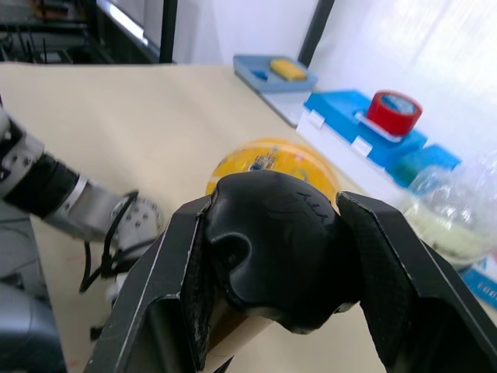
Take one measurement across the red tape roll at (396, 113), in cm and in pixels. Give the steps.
Actual size ≈ 9.0 cm
Edges: (372, 99), (414, 124)
Apparent size = √((414 − 372)² + (124 − 99)²) = 49 px
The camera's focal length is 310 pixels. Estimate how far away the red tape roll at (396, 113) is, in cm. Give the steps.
Depth = focal length × actual size / apparent size = 310 × 9.0 / 49 = 56.9 cm
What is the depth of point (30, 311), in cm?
44.7
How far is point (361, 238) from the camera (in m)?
0.076
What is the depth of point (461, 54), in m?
0.684
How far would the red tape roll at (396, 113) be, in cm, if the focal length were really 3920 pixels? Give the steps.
Depth = focal length × actual size / apparent size = 3920 × 9.0 / 49 = 720.0 cm
